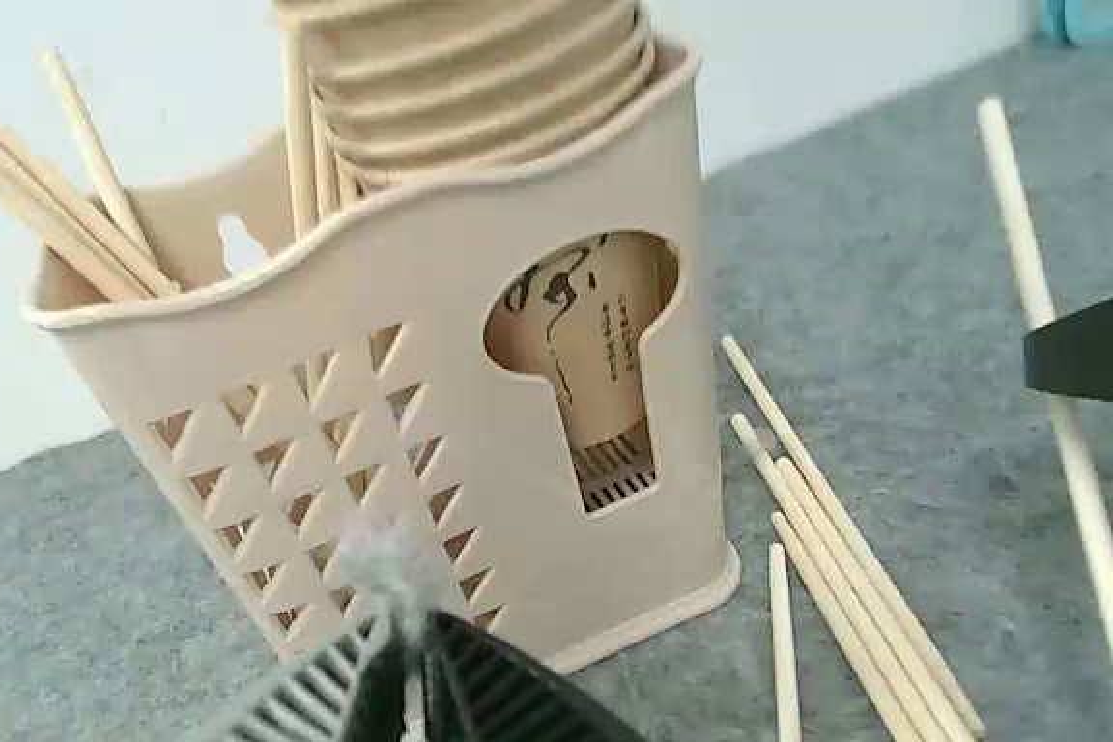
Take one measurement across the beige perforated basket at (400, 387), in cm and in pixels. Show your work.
Real span ≈ 13.4 cm
Edge pixels: (147, 471), (710, 335)
Span in pixels = √((710 − 147)² + (471 − 335)²) = 579 px
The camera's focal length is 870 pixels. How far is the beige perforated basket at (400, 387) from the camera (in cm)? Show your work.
Depth = focal length × real span ÷ span in pixels = 870 × 13.4 ÷ 579 = 20.1 cm
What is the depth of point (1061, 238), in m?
0.362
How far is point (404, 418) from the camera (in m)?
0.195
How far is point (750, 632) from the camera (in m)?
0.260
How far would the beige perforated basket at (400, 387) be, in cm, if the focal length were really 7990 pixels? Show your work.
Depth = focal length × real span ÷ span in pixels = 7990 × 13.4 ÷ 579 = 184.9 cm
